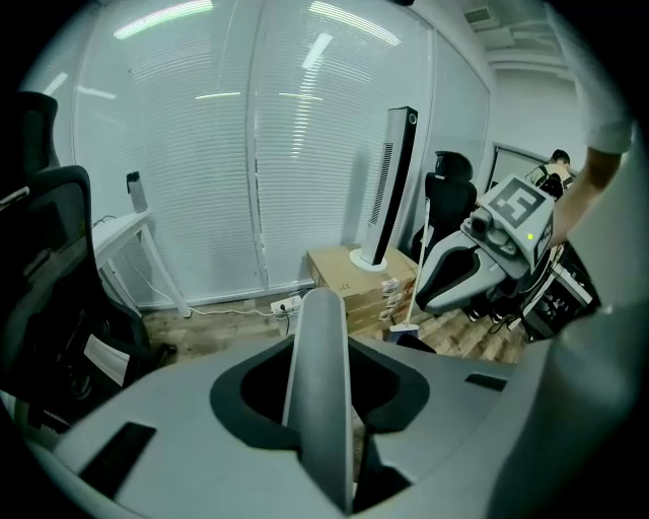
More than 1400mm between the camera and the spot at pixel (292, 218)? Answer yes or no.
no
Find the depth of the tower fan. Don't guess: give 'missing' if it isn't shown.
621mm
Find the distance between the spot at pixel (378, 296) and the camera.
807mm
